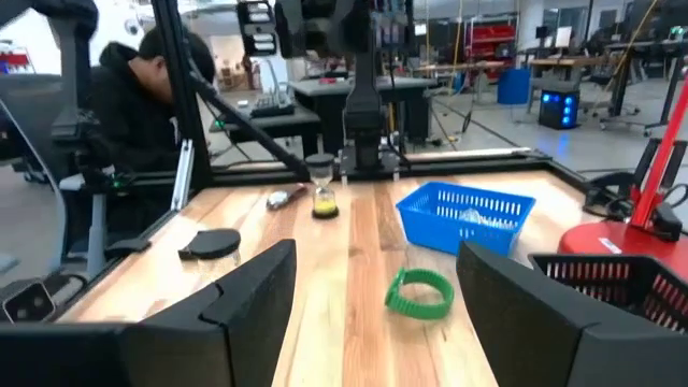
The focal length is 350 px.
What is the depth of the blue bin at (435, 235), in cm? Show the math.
Real size ~ 14.9 cm
Opposite edges: (398, 209), (521, 230)
Size in the image = sqrt((521 - 398)**2 + (230 - 209)**2) = 125 px
Depth = focal length * real size / size in the image = 350 * 14.9 / 125 = 41.7 cm
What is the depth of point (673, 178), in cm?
36.8
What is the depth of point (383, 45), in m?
0.36
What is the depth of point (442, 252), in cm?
45.9
